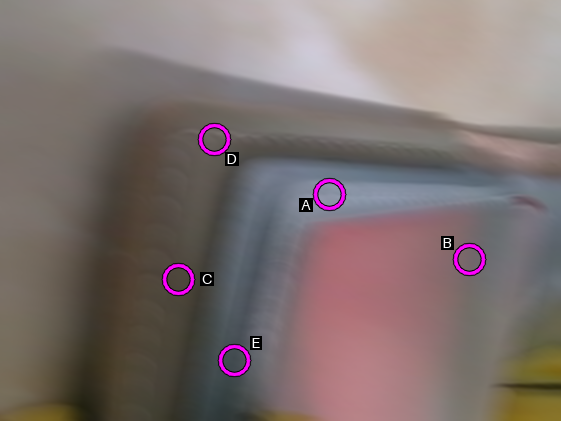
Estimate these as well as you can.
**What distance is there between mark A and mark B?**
35 mm

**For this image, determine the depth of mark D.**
86 mm

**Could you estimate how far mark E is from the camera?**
94 mm

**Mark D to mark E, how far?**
27 mm

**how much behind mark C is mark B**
35 mm

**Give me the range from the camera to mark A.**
97 mm

